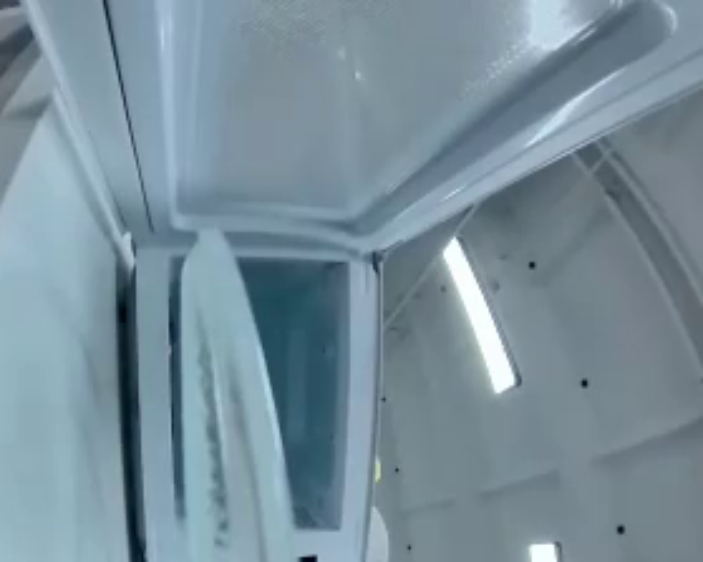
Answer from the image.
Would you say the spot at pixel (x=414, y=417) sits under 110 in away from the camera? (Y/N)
N.
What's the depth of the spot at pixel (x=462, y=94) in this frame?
18.0 cm.
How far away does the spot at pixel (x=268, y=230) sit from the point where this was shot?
31.0 cm.
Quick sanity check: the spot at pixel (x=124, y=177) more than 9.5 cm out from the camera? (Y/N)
Y.
